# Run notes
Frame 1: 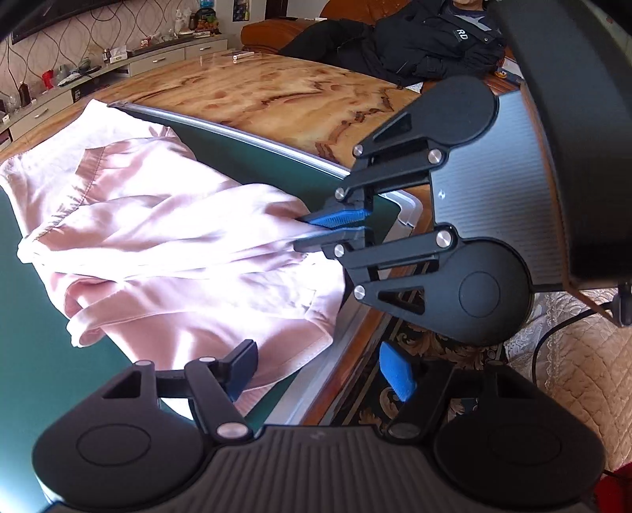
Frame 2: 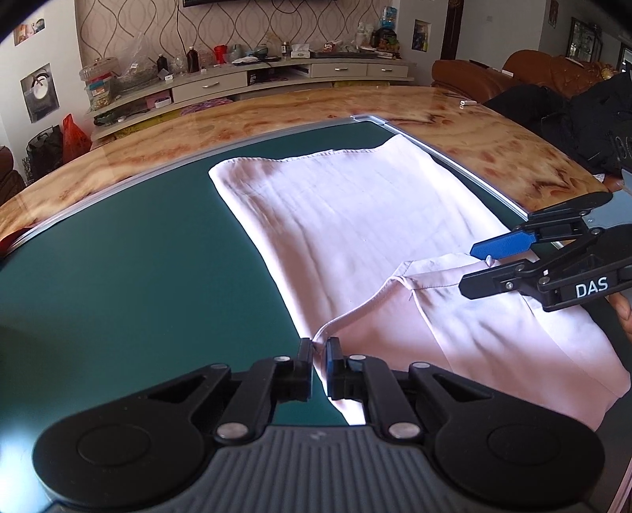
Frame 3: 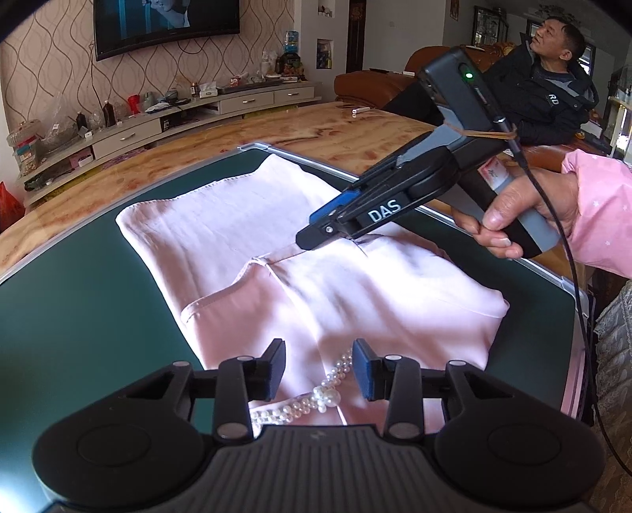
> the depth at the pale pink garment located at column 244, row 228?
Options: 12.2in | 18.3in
12.2in
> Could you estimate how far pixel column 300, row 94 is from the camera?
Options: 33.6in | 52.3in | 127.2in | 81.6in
81.6in
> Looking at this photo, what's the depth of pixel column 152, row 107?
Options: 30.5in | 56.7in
56.7in
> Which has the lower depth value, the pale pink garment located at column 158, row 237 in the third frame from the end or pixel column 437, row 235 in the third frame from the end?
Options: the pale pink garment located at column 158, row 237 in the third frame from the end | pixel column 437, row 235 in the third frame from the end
pixel column 437, row 235 in the third frame from the end
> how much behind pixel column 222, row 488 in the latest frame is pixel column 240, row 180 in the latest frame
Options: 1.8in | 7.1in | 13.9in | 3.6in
13.9in
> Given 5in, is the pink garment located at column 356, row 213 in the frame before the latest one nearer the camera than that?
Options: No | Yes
No
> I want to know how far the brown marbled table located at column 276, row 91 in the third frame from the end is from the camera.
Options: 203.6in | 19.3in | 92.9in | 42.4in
19.3in
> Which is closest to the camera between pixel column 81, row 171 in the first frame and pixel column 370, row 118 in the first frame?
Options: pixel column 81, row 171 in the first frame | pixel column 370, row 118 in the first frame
pixel column 81, row 171 in the first frame
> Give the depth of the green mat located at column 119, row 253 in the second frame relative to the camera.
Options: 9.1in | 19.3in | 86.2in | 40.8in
9.1in
